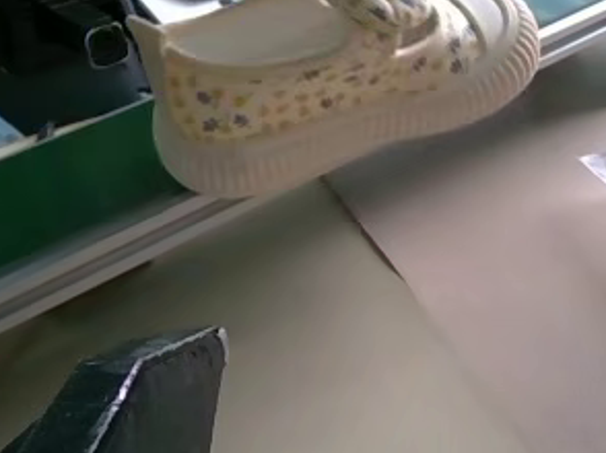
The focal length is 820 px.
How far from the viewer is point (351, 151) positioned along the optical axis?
36.2 centimetres

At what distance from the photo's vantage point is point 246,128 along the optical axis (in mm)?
329

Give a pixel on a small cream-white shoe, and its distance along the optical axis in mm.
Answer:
[337,54], 330 mm

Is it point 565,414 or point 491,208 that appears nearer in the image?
point 565,414

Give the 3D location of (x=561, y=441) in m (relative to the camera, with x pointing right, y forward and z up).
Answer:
(0.096, 0.288, -0.080)

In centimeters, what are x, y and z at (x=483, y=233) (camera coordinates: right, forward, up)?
(8.9, 39.6, -0.4)

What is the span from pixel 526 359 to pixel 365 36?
5.73 inches

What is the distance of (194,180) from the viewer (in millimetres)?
335

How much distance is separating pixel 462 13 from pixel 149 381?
32.1 centimetres

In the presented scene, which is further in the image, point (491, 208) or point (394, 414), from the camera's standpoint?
point (491, 208)

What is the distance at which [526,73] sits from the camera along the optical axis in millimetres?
385

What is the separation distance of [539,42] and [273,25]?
16.3 centimetres

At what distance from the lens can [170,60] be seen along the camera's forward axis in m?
0.308

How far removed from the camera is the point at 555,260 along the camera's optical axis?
373 millimetres

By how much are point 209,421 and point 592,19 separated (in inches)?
16.01

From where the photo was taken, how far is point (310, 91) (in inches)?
13.12

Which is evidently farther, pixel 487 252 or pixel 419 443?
pixel 487 252

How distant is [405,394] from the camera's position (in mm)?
322
